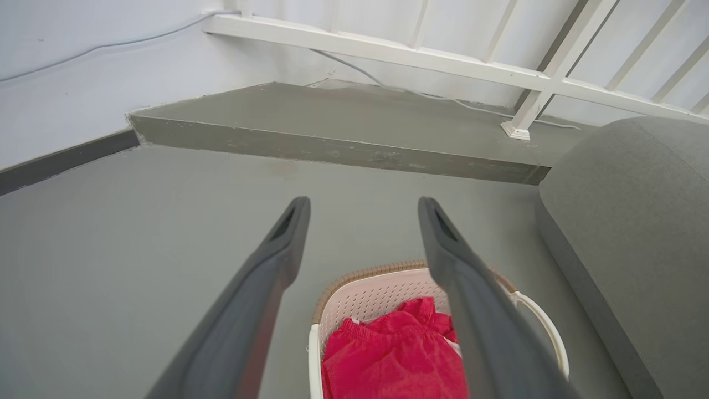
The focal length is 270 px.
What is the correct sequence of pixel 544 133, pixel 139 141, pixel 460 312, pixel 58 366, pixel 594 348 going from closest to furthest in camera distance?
pixel 460 312, pixel 58 366, pixel 594 348, pixel 139 141, pixel 544 133

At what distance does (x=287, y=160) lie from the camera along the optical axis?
0.671 metres

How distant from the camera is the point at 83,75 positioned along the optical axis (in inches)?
18.55

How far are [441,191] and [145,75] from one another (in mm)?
713

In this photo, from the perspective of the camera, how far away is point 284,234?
0.091m

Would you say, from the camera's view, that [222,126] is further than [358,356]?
Yes

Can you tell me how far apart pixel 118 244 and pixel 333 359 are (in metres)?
0.419

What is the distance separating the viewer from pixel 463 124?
2.625 ft

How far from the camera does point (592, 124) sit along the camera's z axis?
0.975 m

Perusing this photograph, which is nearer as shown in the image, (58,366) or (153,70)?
(58,366)

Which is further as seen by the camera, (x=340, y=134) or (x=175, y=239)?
(x=340, y=134)

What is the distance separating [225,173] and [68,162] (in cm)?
31.1

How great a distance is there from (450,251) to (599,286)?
21.33 inches

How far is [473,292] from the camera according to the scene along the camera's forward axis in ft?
0.220

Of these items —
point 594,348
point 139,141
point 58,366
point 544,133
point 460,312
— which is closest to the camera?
point 460,312

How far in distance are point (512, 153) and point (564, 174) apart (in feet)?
0.751

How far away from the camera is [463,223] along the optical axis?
62.4cm

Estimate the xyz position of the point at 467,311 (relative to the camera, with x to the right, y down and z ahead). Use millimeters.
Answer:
(28, 29, 65)

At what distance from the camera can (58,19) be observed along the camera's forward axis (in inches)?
15.77

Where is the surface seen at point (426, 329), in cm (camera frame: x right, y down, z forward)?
(10.7, 20.1, 38.7)

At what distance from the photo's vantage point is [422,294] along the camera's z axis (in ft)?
1.386

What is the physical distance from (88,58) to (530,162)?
3.290ft

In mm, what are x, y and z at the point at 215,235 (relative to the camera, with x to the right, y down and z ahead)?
(-256, 85, 504)
